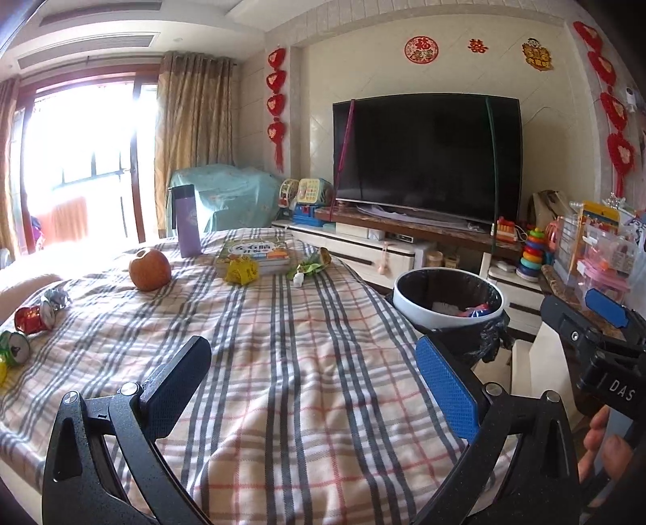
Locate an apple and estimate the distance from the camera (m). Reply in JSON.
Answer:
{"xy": [149, 269], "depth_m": 0.419}

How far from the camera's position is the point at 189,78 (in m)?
1.835

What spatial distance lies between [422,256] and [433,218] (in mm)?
285

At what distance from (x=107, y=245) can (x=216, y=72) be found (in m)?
2.825

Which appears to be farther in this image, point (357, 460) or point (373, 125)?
point (373, 125)

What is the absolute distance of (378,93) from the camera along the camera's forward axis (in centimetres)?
140.7

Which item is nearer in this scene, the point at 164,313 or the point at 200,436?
the point at 200,436

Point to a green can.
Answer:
(15, 349)

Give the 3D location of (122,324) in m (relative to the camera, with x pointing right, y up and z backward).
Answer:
(-0.294, -0.093, -0.299)

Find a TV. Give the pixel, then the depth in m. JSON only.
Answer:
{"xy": [424, 158], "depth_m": 1.210}

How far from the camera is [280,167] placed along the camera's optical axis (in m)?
2.092

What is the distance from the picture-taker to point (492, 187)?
3.178 feet

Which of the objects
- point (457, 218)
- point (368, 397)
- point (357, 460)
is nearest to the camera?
point (357, 460)

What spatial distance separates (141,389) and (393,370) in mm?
246

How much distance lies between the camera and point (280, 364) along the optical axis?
0.264 m

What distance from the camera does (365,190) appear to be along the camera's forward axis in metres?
1.552

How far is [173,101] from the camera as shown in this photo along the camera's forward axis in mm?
1830

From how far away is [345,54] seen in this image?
1437mm

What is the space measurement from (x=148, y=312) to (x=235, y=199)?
1.640 metres

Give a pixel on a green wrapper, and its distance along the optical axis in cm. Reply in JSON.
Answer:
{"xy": [312, 265], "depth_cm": 48.3}

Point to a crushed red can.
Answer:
(33, 320)

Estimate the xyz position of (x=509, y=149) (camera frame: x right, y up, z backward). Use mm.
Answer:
(971, 565, -823)

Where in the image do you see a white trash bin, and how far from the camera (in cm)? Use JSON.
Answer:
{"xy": [405, 301], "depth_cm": 34.6}
